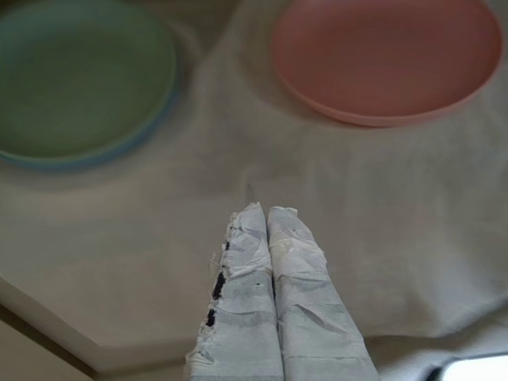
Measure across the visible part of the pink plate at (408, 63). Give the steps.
Physical size ~ 18.9 cm
Endpoints: (273, 63), (498, 63)
Apparent size = 498 - 273 = 225 px
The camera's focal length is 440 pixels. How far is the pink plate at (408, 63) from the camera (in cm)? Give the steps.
Distance = focal length * physical size / apparent size = 440 * 18.9 / 225 = 37.0 cm
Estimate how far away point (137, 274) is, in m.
0.424
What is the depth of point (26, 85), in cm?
40.6
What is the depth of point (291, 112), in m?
0.382
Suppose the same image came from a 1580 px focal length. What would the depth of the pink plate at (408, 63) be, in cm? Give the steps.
Distance = focal length * physical size / apparent size = 1580 * 18.9 / 225 = 132.7 cm
